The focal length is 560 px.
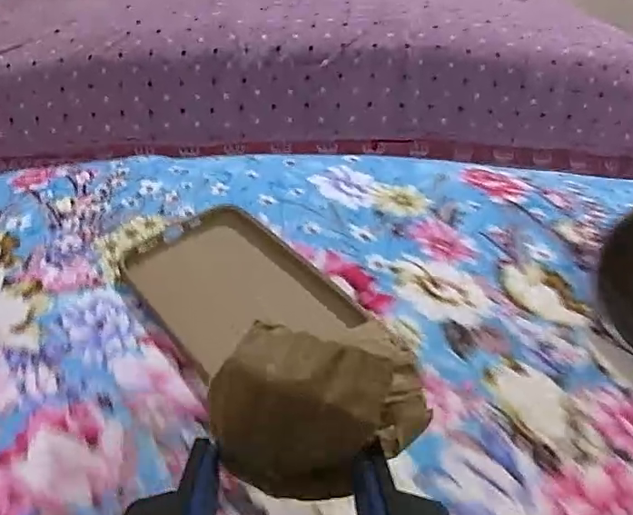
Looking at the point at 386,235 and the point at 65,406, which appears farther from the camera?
the point at 386,235

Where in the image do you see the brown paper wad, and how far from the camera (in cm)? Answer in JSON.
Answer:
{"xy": [315, 413], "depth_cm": 11.6}

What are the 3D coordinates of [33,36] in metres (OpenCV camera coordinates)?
(-0.493, -0.404, 0.850)

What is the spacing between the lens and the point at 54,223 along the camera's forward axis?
0.300 meters

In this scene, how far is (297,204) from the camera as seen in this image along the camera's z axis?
1.027 ft

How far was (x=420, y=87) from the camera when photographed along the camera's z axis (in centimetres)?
85.3

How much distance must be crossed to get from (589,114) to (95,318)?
0.903 m

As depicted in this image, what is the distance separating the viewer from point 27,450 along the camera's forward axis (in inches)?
7.31

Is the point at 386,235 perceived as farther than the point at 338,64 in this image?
No

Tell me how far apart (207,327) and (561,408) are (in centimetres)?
15.9

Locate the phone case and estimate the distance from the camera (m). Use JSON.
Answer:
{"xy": [244, 281], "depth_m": 0.267}

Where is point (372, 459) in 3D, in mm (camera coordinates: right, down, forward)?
(12, 41, 109)

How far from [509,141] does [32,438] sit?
880mm

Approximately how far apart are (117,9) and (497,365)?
1.035m

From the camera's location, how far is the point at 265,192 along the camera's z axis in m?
0.323

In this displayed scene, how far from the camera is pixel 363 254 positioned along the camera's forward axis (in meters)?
0.286

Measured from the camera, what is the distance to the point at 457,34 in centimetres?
85.0

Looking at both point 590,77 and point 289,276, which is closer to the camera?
point 289,276

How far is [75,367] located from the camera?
221 mm
